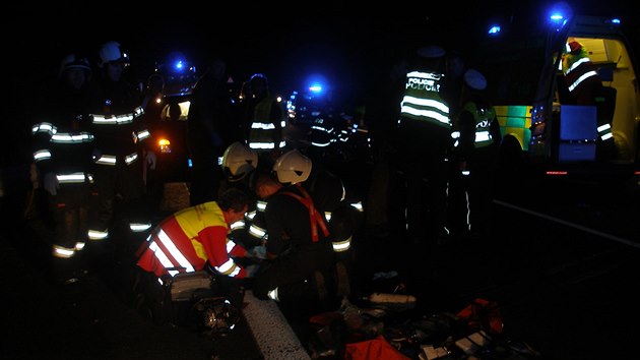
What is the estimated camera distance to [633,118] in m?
8.77

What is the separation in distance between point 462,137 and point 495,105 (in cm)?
404

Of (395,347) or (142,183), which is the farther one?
(142,183)

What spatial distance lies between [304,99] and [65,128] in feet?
51.9

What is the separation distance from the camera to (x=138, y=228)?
642 cm

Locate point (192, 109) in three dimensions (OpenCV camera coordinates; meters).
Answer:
(-1.64, -0.91, 7.41)

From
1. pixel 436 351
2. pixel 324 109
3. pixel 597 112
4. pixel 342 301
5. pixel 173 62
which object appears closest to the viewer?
pixel 436 351

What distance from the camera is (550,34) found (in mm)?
8453

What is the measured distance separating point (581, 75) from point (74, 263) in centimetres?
748

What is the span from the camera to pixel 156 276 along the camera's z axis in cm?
447

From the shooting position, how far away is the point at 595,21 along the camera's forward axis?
8172 mm

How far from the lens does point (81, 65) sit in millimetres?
5332

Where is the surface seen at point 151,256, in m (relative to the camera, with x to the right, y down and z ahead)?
(-1.31, 0.60, 4.48)

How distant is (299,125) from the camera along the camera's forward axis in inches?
829

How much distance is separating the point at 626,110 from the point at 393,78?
13.5 ft

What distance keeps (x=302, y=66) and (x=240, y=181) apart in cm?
3886

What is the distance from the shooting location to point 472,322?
4305 millimetres

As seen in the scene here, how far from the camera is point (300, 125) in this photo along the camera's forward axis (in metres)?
21.0

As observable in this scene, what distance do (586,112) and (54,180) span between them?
702cm

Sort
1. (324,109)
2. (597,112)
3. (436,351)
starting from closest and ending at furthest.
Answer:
(436,351), (597,112), (324,109)

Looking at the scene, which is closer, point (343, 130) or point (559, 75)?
point (559, 75)

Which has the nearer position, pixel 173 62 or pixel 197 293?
pixel 197 293

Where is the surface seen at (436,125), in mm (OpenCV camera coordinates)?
(1306, -610, 6469)
